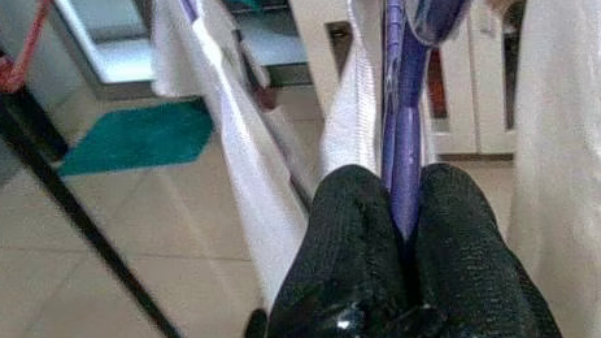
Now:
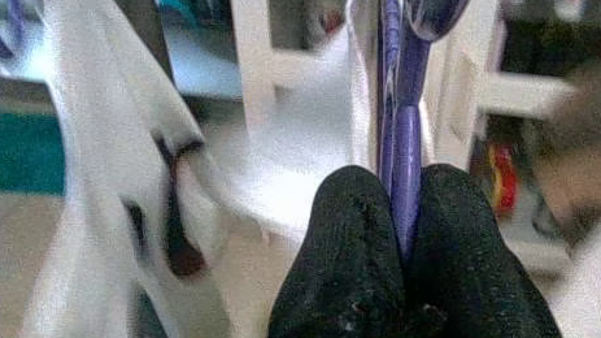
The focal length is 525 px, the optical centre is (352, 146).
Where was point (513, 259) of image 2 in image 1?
on the gripper
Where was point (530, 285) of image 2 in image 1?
on the gripper
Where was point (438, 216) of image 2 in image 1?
on the gripper
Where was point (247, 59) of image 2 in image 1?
[301, 10]
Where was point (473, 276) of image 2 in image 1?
on the gripper
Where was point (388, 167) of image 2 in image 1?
on the gripper
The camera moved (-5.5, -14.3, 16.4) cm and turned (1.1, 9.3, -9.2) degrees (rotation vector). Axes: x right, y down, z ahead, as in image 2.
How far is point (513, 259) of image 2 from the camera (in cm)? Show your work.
Match in image 1: it moves with the camera, so can't triangulate
Depth ≈ 7.1 cm
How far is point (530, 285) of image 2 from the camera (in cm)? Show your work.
Match in image 1: it moves with the camera, so can't triangulate
Depth ≈ 6.7 cm
